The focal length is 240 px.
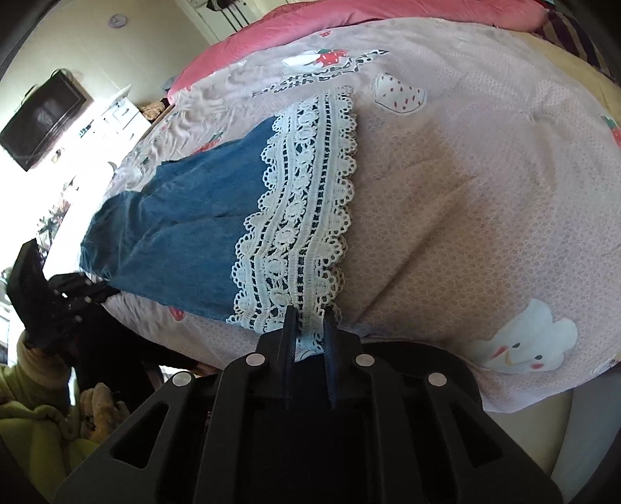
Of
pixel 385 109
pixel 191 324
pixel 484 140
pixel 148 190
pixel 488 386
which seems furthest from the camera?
pixel 148 190

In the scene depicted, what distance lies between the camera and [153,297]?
0.651 feet

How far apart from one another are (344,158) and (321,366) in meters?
0.124

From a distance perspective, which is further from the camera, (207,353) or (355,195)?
(207,353)

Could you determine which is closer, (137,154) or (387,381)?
(387,381)

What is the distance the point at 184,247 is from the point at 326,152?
143 mm

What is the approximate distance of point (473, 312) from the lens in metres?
0.096

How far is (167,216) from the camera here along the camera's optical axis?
0.233m

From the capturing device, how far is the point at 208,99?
0.491 m

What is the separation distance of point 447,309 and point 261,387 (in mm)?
93

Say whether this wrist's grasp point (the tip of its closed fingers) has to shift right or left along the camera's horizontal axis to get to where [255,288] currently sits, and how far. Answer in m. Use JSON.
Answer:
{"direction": "left", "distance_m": 0.033}

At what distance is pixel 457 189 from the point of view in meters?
0.117

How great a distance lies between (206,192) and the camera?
20.9cm

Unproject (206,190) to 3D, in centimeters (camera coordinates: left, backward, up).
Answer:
(9.9, -21.0, 6.3)

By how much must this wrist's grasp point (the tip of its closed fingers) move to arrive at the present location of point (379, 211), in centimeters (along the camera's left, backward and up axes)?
(-4.0, -0.4, 6.2)

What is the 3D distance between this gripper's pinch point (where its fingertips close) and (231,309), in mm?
54

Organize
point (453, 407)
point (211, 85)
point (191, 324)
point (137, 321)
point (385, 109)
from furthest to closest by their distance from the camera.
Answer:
1. point (211, 85)
2. point (137, 321)
3. point (191, 324)
4. point (385, 109)
5. point (453, 407)

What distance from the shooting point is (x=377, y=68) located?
22.5cm

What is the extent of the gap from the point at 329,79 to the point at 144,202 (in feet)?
1.044

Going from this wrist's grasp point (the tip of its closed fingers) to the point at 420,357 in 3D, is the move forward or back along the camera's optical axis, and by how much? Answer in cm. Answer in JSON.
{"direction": "back", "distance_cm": 3.0}

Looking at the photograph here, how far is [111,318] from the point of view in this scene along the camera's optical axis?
337mm

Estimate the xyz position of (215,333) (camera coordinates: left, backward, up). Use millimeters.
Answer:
(76, -178, -64)

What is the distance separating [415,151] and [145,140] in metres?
0.934

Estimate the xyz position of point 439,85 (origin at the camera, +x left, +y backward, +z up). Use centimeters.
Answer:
(-13.6, -17.2, 17.7)

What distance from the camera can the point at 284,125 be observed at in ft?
0.550

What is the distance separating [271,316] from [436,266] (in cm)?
9.4

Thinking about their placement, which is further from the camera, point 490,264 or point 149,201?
point 149,201
